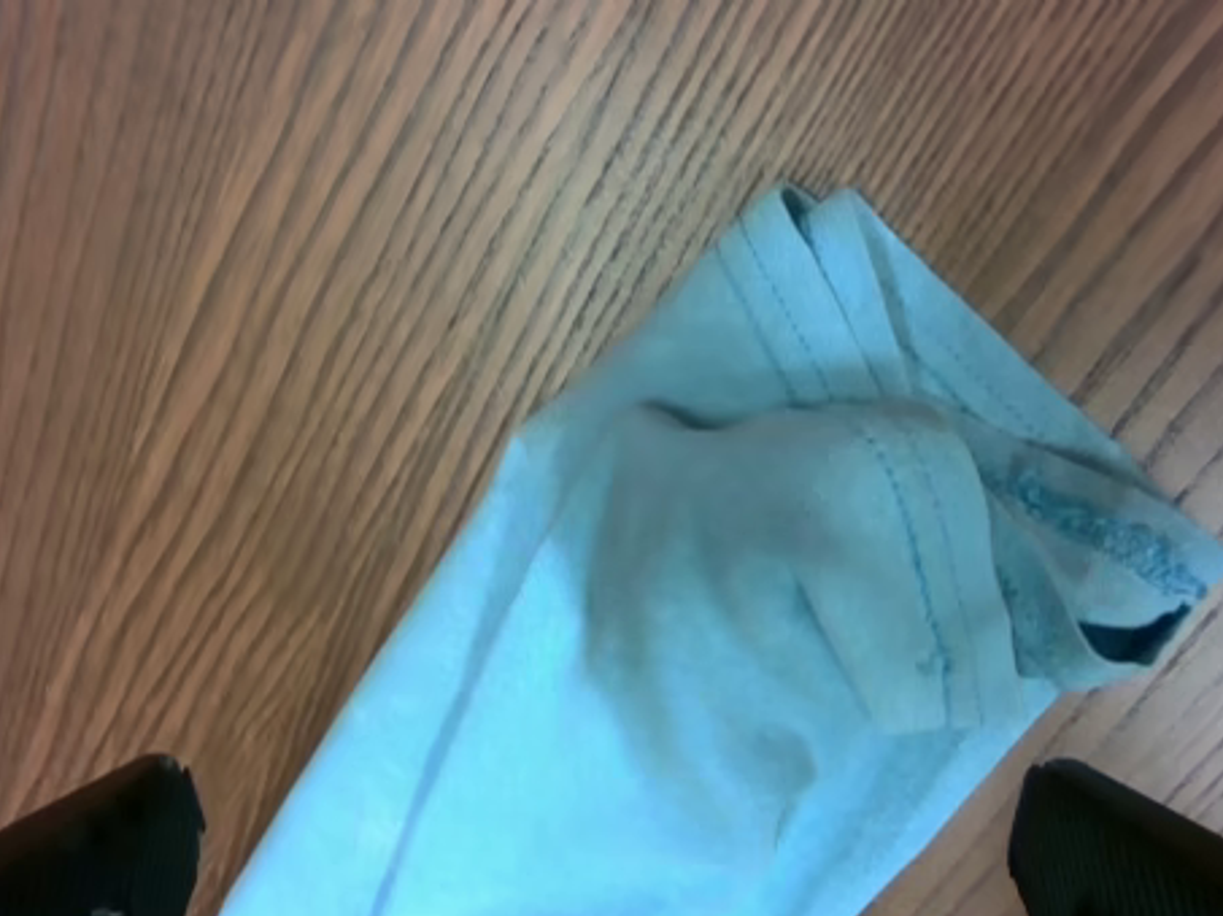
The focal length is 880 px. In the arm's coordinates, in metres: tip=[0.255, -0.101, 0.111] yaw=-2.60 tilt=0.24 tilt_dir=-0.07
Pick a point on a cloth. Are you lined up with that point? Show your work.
Cloth: at (813, 544)
Spot straight below the gripper: (690, 544)
Gap right in the image: about 0.024 m
Gap up in the image: about 0.004 m
Image right, in the arm's axes = (cos(yaw), sin(yaw)) = (cos(-2.60), sin(-2.60)) = (-0.857, -0.516)
Image up, in the arm's axes = (-sin(yaw), cos(yaw)) = (0.516, -0.857)
Move = gap right * image right + gap up * image up = 0.024 * (-0.857, -0.516) + 0.004 * (0.516, -0.857) = (-0.019, -0.016) m
New position = tip + move = (0.255, -0.101) + (-0.019, -0.016) = (0.236, -0.117) m
Length of the move = sqrt((-0.019)^2 + (-0.016)^2) = 0.025 m
Lined up (within 0.02 m)? 0.025 >= 0.02, so no
